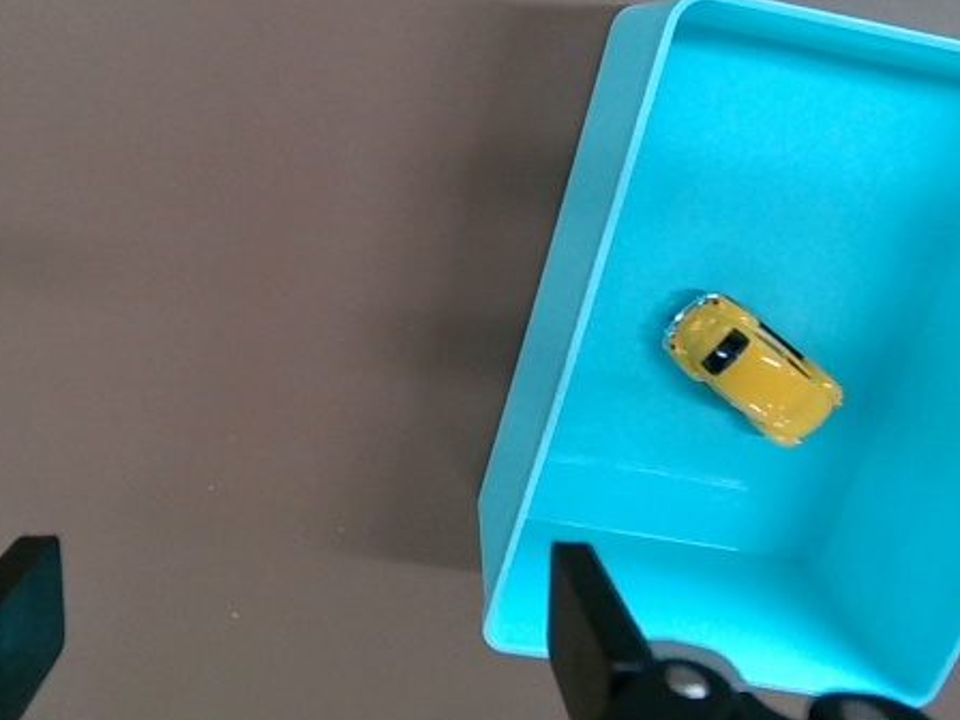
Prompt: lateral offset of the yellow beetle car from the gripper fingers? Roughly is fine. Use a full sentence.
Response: The left/right gap between the gripper fingers and the yellow beetle car measures 20 cm right.

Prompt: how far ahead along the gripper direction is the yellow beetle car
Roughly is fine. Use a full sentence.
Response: The forward distance from the fingertips along the tool axis to the yellow beetle car is 26 cm.

